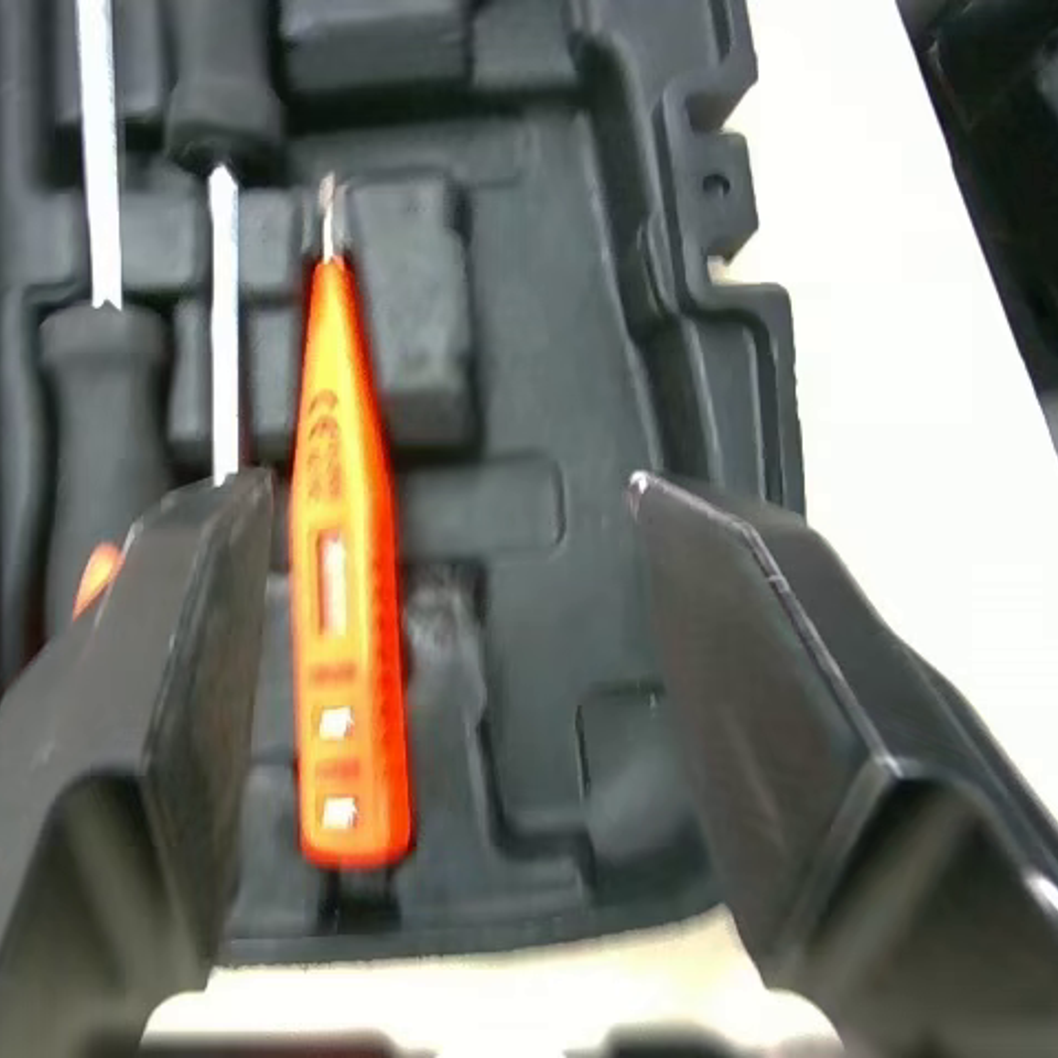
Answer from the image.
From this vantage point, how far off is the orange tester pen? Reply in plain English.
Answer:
It's roughly 14.8 cm from the lens.
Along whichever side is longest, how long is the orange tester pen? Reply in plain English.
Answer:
Best guess, 12.8 cm.
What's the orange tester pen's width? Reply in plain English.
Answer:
Just about 1.9 cm.
